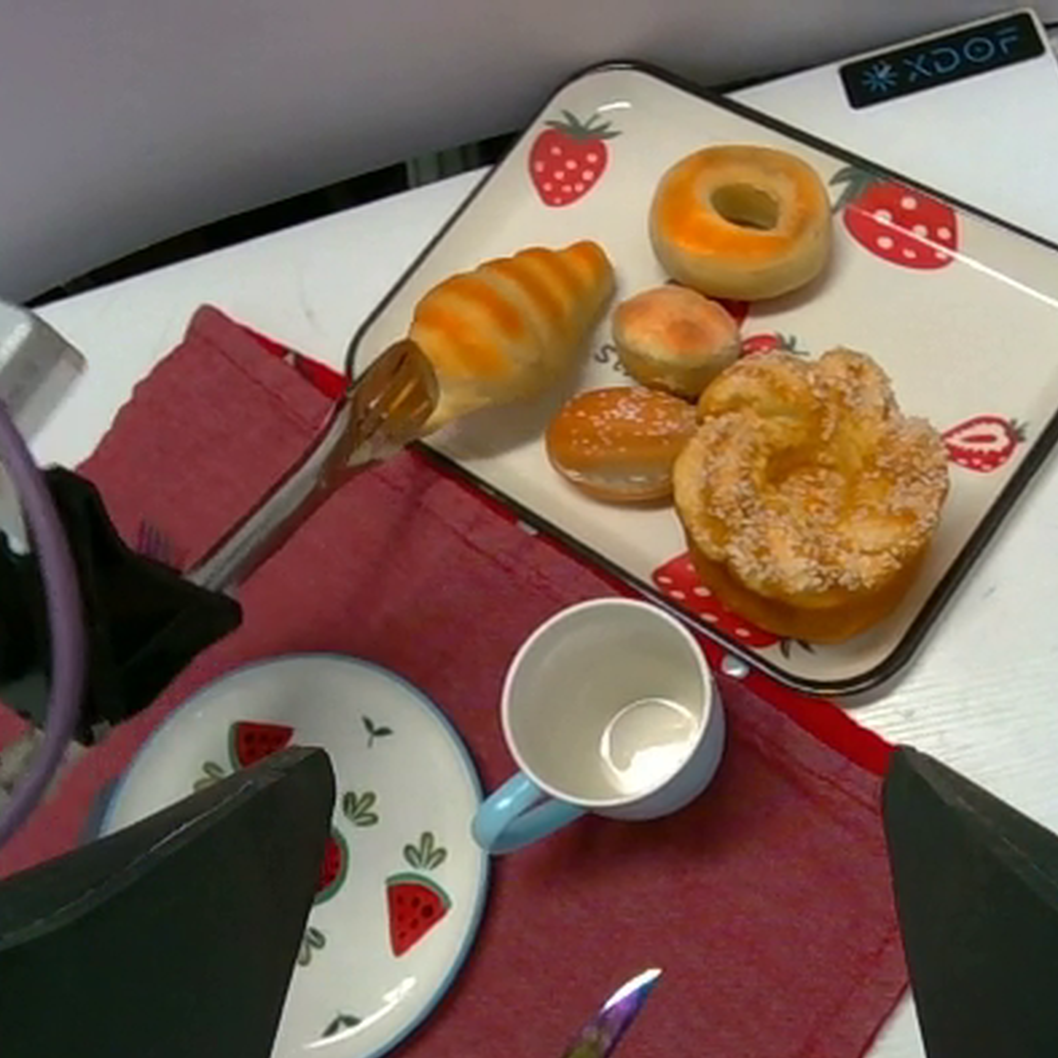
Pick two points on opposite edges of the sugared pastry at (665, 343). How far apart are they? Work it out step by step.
True size ≈ 5.5 cm
Edges: (631, 376), (711, 301)
Apparent size = √((711 − 631)² + (376 − 301)²) = 110 px
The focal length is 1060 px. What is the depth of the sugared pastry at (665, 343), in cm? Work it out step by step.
Depth = focal length × true size ÷ apparent size = 1060 × 5.5 ÷ 110 = 53.0 cm
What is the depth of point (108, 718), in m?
0.385
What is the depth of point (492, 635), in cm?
52.6
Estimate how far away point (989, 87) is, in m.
0.575
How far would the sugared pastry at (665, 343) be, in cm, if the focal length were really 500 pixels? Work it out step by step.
Depth = focal length × true size ÷ apparent size = 500 × 5.5 ÷ 110 = 25.0 cm
